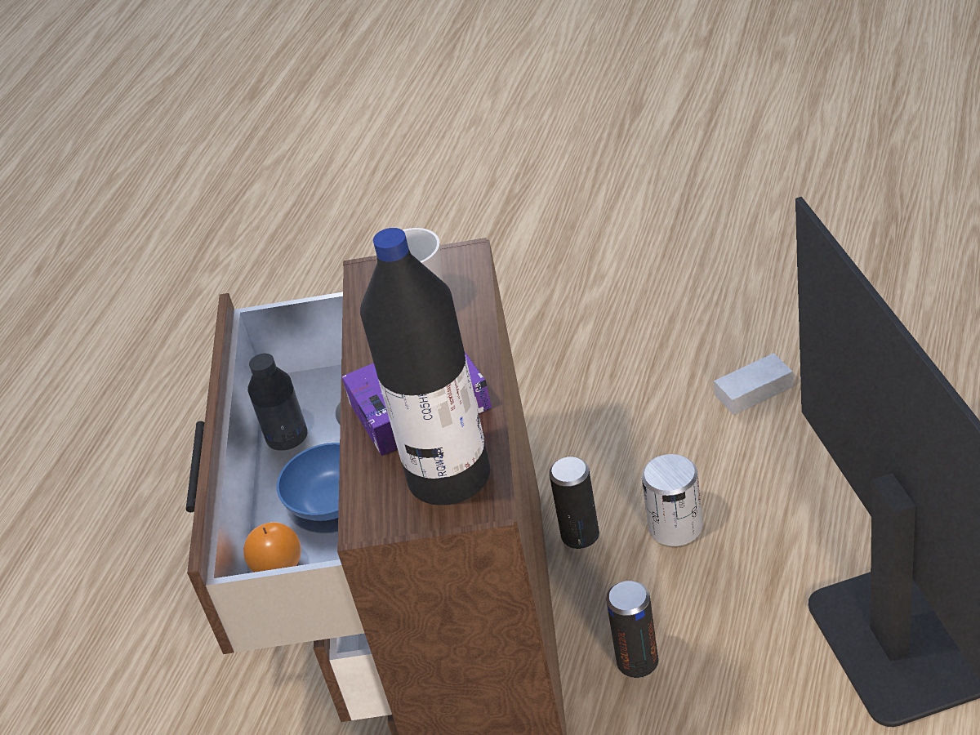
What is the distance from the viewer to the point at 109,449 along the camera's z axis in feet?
7.874

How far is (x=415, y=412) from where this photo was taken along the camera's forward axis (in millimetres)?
1481

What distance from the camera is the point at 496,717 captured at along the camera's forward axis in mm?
1743

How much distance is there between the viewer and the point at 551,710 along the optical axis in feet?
5.709

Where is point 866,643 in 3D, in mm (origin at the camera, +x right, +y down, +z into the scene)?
(466, 342, 1899)

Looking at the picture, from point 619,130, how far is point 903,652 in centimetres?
126.7

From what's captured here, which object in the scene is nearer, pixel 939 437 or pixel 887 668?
pixel 939 437

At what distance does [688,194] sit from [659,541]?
79.3cm

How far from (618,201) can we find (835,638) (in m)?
1.004

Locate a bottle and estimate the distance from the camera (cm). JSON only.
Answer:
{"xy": [423, 375], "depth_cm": 144.8}

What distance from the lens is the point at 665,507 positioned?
6.630 ft

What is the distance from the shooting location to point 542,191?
272.7cm

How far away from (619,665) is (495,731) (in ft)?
0.759

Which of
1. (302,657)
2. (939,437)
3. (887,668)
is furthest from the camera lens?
(302,657)

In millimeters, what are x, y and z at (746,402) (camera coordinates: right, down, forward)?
(374, 51, 2238)

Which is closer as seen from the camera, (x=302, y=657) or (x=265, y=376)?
(x=265, y=376)

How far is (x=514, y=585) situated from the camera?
1594mm

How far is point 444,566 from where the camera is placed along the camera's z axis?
61.70 inches

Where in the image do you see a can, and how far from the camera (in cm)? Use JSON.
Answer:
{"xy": [672, 500], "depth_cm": 200.9}
